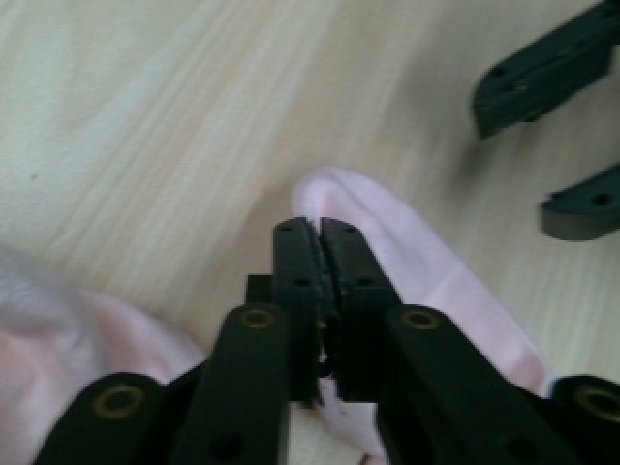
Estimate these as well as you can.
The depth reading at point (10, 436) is 9.4 cm.
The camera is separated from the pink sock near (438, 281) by 13.0 cm.
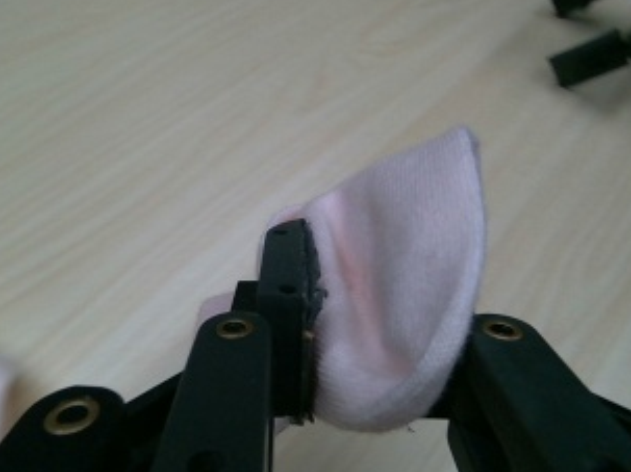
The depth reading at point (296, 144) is 26.3 cm.
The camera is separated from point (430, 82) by 30.5 cm.
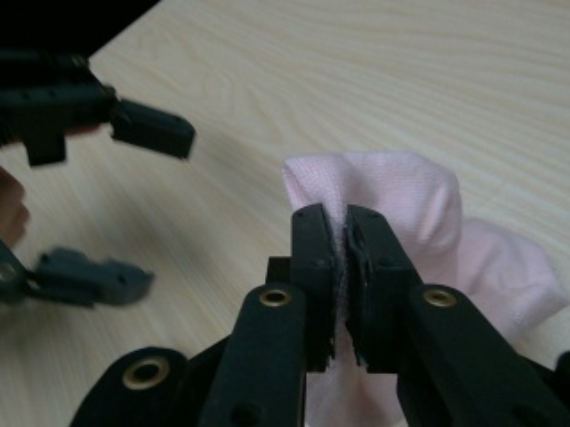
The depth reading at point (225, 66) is 32.1 cm.
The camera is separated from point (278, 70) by 29.3 cm.
